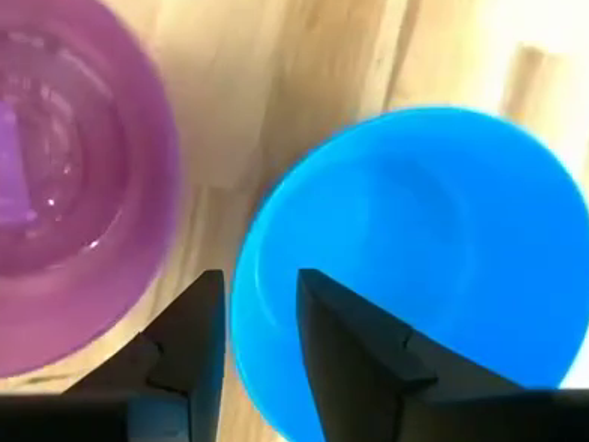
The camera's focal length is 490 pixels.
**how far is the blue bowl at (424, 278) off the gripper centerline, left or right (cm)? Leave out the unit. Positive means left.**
-7.3

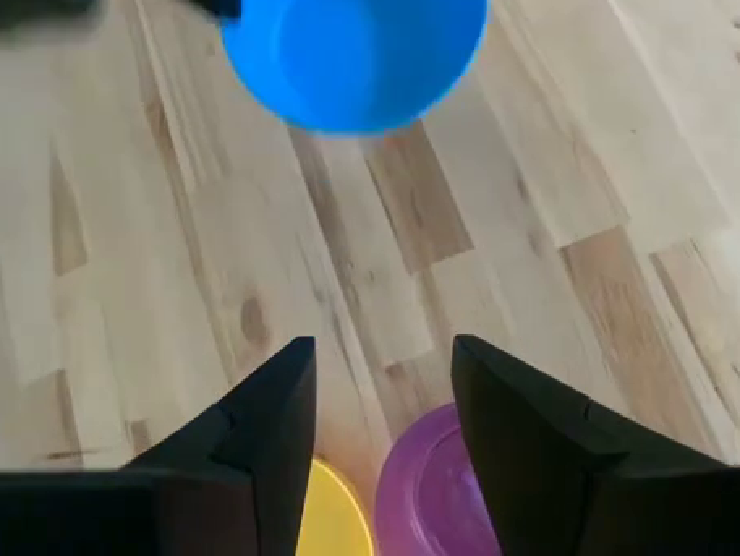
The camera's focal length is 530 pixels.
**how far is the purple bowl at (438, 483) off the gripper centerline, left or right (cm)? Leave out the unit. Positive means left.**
-4.4

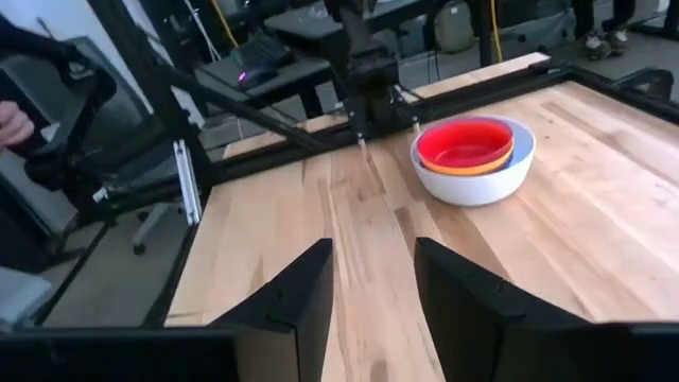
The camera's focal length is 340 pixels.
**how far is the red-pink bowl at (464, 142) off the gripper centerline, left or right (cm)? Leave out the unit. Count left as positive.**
-15.7

